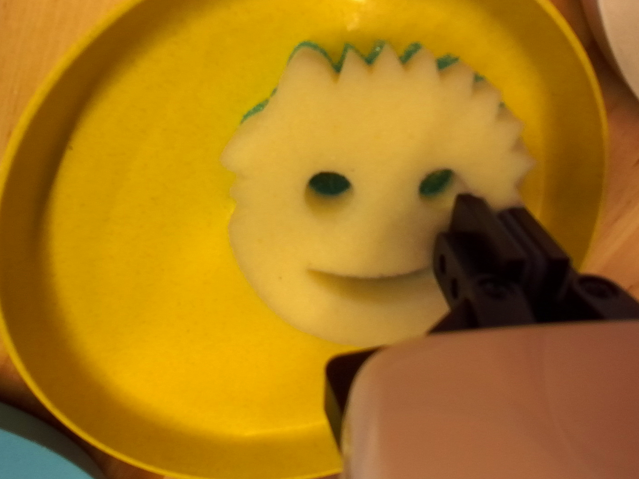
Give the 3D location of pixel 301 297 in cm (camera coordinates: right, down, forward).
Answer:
(-0.6, 2.0, 16.2)

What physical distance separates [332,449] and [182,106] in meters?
0.20

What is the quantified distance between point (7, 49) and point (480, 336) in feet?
0.51

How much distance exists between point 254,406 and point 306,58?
18.4 cm

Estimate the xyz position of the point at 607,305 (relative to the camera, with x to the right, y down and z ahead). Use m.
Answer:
(0.064, 0.015, 0.108)

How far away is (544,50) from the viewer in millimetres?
180

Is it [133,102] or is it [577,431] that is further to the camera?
[133,102]

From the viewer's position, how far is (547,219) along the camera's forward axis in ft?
0.76

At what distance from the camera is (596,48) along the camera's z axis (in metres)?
0.20

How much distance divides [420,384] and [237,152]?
0.294 feet

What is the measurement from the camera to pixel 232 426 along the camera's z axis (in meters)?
0.25

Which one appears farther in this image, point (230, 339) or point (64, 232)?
point (230, 339)

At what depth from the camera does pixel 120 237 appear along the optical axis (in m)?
0.18

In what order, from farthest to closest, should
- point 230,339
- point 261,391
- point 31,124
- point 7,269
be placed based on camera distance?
point 261,391
point 230,339
point 7,269
point 31,124

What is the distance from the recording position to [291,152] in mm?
138

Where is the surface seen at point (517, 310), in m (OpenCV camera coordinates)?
(0.043, 0.016, 0.106)

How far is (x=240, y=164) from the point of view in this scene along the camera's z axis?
0.455 feet

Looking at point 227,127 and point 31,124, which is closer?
point 31,124

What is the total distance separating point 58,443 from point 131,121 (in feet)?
0.48

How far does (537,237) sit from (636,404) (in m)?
0.07

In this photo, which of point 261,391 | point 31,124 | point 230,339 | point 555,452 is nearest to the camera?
point 555,452

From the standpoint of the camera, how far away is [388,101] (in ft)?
0.44

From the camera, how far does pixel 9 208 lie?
5.66 inches
